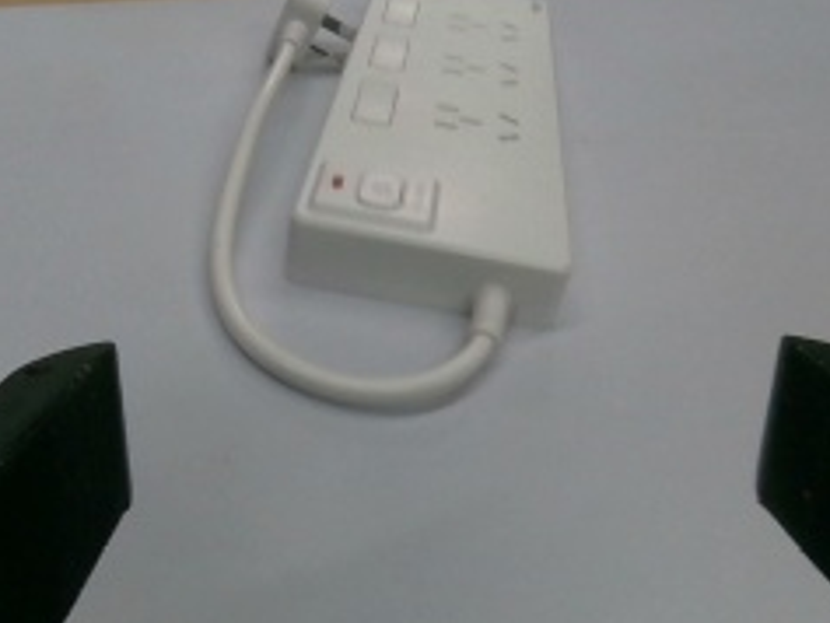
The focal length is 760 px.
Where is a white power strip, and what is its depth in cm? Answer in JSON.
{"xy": [429, 215], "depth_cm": 23.3}
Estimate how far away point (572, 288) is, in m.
0.258
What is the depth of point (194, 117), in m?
0.305
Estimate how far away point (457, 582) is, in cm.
17.6
